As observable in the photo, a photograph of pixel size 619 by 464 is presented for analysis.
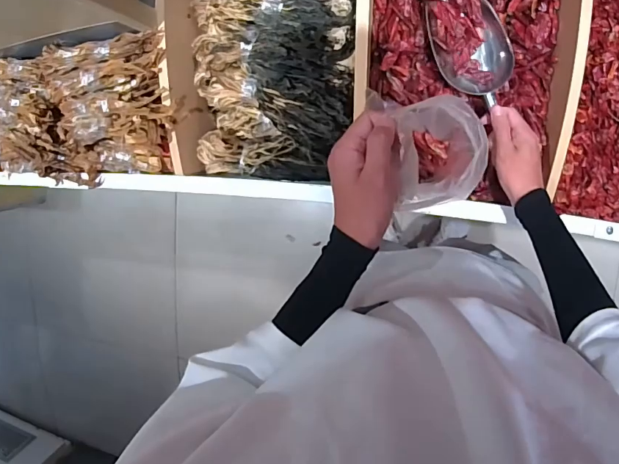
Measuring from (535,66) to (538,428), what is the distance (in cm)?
47.9

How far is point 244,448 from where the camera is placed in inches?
10.50

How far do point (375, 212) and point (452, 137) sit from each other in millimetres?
212

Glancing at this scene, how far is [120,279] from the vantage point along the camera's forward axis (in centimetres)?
177.0

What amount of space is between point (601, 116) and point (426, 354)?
0.421 m

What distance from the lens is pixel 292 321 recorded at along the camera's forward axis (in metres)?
0.418

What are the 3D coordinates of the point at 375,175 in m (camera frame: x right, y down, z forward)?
(0.053, -0.046, 0.363)

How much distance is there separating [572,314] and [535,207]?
0.132 m

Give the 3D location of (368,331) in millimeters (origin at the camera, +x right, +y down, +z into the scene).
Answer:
(49, 83, 370)

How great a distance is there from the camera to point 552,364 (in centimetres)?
34.8

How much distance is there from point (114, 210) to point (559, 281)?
5.385 feet

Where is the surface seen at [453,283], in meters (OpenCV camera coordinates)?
(0.167, 0.059, 0.508)

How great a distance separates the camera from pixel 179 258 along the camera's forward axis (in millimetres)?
1682

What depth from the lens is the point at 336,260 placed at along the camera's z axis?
41.0 cm

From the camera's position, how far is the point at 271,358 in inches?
15.85

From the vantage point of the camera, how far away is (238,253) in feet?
5.575

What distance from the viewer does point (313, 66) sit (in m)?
0.603
